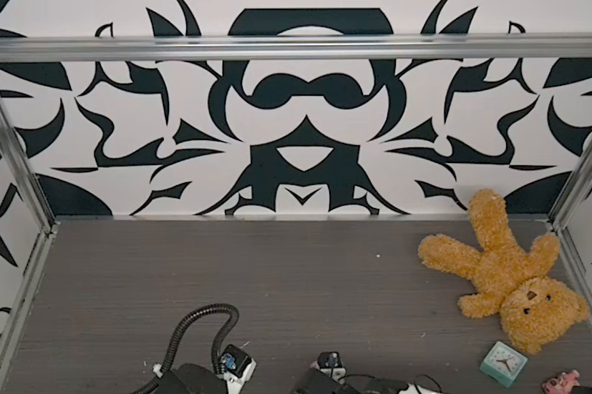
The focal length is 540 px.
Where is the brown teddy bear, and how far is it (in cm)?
(537, 309), 98.1 cm
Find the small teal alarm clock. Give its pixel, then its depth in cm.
(502, 361), 99.1 cm
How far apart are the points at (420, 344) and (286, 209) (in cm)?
44.8
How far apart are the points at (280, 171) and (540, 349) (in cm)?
63.2
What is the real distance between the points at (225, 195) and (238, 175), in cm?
6.3
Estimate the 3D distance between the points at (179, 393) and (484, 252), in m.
0.774
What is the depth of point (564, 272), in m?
1.199
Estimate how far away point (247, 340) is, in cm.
103.6
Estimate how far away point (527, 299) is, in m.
0.984
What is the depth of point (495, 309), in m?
1.051
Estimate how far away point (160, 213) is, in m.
1.273
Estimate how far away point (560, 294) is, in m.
0.984
